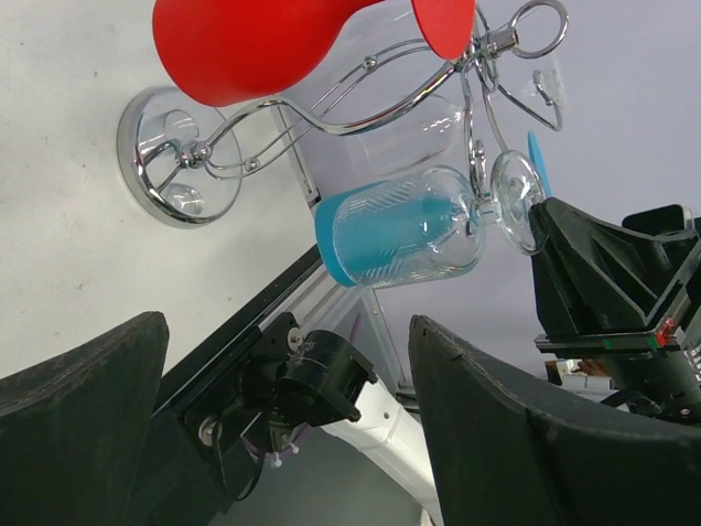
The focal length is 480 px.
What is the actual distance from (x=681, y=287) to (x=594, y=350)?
0.057 metres

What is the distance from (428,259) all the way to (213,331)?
1.031ft

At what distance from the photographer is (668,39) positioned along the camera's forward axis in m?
0.512

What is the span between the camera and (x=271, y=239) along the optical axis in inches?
23.72

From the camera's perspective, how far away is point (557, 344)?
30.0 centimetres

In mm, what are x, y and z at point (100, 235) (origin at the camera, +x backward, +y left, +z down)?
(-414, 228, -25)

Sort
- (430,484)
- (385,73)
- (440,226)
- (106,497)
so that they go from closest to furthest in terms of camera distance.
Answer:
1. (106,497)
2. (440,226)
3. (430,484)
4. (385,73)

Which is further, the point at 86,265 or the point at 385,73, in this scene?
the point at 385,73

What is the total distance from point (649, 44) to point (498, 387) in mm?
569

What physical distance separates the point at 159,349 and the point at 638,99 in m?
0.586

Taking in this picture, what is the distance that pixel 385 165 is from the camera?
2.256 ft

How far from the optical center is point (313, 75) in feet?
2.202

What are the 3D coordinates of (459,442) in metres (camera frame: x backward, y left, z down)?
(-0.103, -0.023, 0.038)

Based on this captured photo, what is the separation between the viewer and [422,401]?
13.3cm

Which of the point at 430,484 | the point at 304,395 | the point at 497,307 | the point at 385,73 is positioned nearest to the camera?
the point at 304,395

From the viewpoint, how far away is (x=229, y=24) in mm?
254

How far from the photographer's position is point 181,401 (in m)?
0.466

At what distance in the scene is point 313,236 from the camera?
677mm

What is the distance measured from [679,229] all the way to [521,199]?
0.511 ft

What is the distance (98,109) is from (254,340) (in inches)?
11.57

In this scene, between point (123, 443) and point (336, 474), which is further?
point (336, 474)

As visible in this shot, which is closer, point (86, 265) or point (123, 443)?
point (123, 443)

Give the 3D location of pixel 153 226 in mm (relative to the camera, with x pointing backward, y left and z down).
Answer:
(-462, 198, -37)
